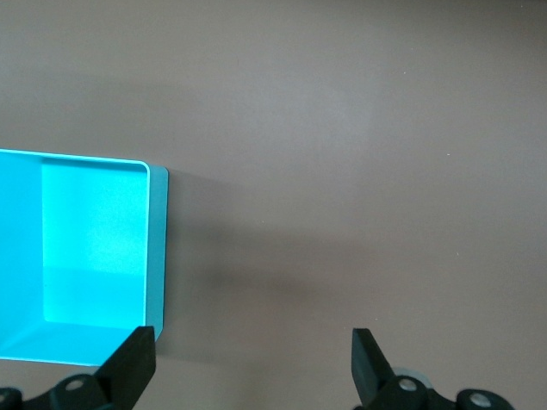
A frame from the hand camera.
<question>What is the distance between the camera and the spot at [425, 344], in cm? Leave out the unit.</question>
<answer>59.7</answer>
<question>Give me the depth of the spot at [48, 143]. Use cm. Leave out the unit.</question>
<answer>57.6</answer>
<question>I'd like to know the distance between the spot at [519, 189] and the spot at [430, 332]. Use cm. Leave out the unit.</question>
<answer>29.1</answer>
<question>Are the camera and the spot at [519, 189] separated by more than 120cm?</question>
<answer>no</answer>
